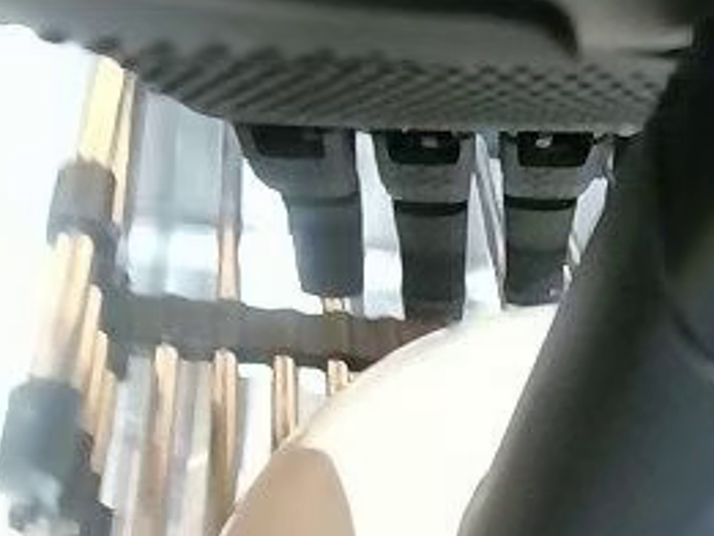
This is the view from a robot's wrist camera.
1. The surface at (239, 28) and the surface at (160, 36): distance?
0.7 centimeters
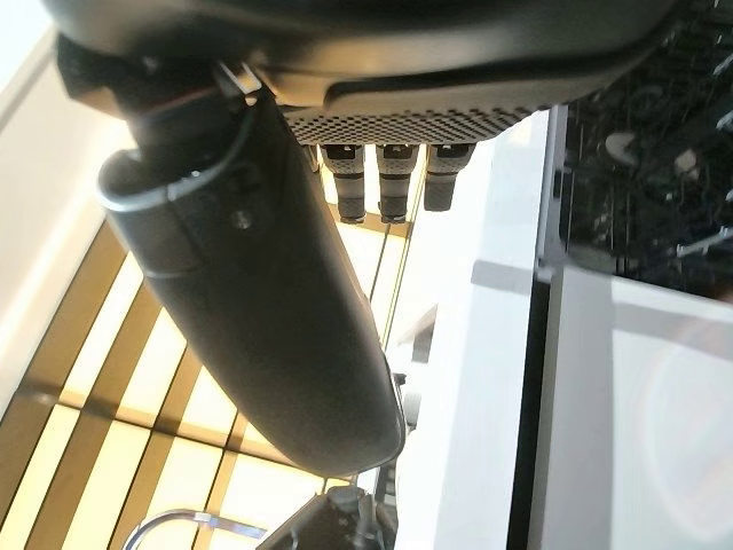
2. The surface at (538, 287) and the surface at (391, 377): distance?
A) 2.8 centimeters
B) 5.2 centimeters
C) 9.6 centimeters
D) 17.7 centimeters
D
